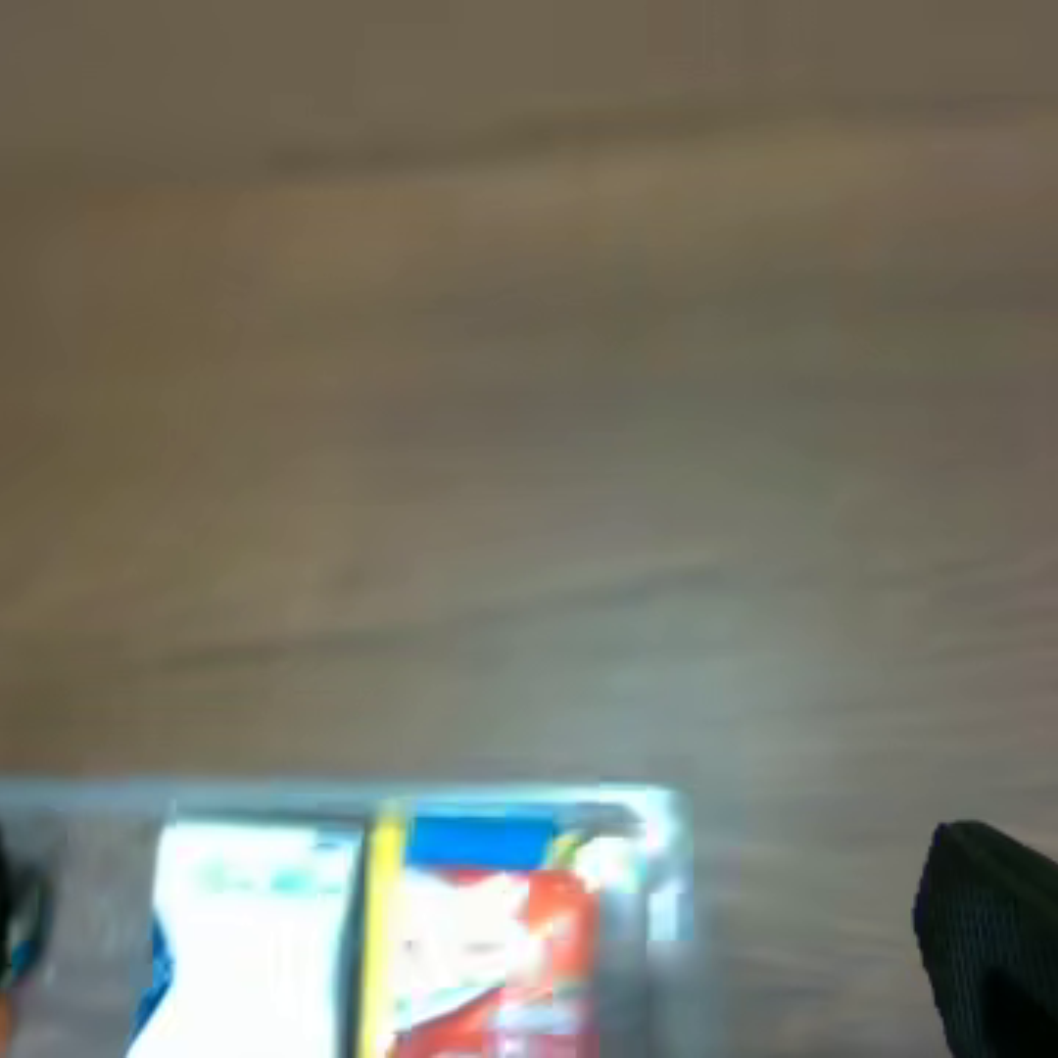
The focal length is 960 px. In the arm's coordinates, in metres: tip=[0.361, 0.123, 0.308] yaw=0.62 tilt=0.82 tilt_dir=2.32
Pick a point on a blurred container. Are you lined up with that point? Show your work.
Blurred container: pixel (662, 853)
Going straight down, the gripper lands at: (554, 901)
Error right in the image ≈ 0.043 m
Error up in the image ≈ 0.019 m
Image right, in the arm's axes = (cos(yaw), sin(yaw)) = (cos(0.62), sin(0.62)) = (0.814, 0.581)
Image up, in the arm's axes = (-sin(yaw), cos(yaw)) = (-0.581, 0.814)
Move = error right * image right + error up * image up = 0.043 * (0.814, 0.581) + 0.019 * (-0.581, 0.814) = (0.024, 0.040) m
New position = tip + move = (0.361, 0.123) + (0.024, 0.040) = (0.385, 0.163) m
Distance to move = sqrt(0.024^2 + 0.040^2) = 0.047 m
Lined up (within 0.02 m)? 0.047 >= 0.02, so no
